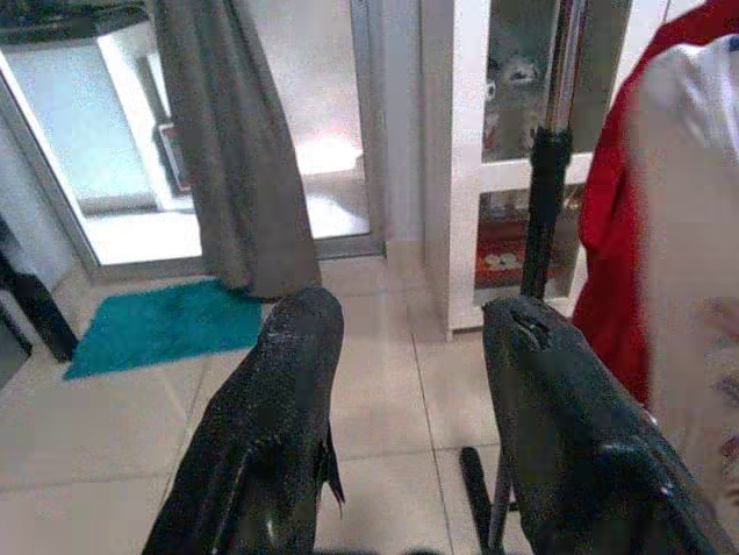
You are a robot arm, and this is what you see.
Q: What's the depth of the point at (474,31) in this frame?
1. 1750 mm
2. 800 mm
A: 2
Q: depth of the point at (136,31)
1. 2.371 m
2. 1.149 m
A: 2
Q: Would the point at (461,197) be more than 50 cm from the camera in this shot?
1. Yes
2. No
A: 1
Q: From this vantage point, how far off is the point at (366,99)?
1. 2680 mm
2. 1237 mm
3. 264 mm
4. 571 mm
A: 2
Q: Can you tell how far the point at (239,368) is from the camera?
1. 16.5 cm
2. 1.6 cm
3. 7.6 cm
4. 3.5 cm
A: 3
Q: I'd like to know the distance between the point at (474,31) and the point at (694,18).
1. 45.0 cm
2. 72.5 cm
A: 1
